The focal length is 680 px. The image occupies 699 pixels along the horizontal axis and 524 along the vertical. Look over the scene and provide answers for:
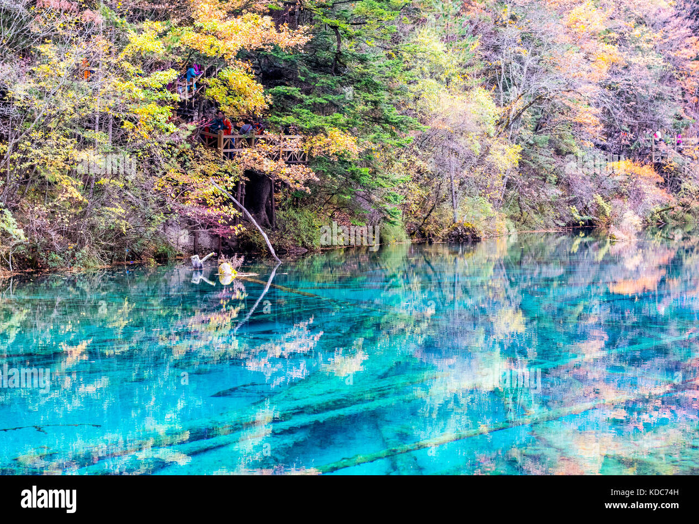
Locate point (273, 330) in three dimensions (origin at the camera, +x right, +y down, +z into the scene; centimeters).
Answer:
(-122, 111, 1101)

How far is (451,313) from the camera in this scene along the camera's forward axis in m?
12.9

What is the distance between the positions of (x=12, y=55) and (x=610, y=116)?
130 feet

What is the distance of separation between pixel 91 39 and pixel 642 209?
36226mm

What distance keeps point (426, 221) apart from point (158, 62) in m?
15.8

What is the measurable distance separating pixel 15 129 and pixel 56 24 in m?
2.61

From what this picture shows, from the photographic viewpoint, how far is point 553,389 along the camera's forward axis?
755cm

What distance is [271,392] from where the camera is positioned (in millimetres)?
7536

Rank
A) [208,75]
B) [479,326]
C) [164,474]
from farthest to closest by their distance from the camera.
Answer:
[208,75]
[479,326]
[164,474]

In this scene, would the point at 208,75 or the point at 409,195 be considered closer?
the point at 208,75

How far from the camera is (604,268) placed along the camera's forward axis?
2058 centimetres

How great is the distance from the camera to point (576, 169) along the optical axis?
40.8 metres

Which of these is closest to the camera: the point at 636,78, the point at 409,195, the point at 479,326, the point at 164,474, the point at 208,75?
the point at 164,474

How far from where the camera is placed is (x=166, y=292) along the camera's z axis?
583 inches

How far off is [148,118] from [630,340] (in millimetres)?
12453

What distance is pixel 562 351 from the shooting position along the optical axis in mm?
9530

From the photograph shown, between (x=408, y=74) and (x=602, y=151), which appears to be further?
(x=602, y=151)

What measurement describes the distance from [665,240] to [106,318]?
29329 mm

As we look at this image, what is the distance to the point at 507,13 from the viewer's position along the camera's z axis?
1429 inches

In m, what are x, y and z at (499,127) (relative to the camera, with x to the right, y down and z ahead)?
(7.72, -6.94, 35.31)

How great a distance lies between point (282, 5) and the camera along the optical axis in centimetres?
2153

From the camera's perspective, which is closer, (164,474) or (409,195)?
(164,474)

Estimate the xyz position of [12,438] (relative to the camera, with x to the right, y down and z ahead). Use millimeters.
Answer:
(-2927, 1533, 5954)
